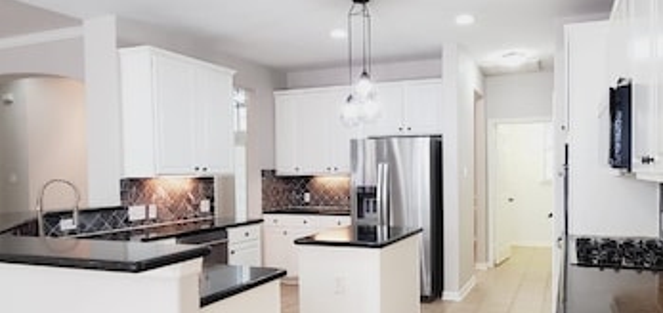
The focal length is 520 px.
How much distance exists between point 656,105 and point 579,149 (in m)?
1.84

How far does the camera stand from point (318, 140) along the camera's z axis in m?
6.26

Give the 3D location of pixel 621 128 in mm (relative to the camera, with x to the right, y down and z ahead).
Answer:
(1208, -116, 2029)

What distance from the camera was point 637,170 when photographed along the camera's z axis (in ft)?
5.97

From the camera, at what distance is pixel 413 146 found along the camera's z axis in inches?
207

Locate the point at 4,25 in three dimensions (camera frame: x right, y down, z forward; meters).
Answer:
(-2.95, -1.18, 5.28)

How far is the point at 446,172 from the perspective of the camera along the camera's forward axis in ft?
17.3

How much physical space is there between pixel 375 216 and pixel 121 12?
2.94 meters

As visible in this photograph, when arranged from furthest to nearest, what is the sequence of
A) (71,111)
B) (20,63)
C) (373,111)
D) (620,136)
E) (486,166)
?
(71,111) → (486,166) → (20,63) → (373,111) → (620,136)

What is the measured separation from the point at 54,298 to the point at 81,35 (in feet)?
12.3

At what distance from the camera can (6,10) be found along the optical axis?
4780mm

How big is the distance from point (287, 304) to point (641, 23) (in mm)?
4187

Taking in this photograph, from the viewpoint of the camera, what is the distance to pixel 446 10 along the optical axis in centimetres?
419

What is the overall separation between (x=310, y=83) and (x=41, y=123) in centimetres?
426

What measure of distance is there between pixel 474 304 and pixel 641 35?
148 inches

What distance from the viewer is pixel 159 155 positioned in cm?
453

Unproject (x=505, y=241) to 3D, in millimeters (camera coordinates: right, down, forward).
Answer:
(2716, 1320, 7696)

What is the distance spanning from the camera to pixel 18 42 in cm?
566

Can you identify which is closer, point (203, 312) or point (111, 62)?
point (203, 312)

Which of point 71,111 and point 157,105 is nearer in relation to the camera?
point 157,105

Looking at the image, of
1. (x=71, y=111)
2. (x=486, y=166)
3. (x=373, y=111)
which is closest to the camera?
(x=373, y=111)

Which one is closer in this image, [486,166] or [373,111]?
[373,111]

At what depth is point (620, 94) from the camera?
6.70 ft
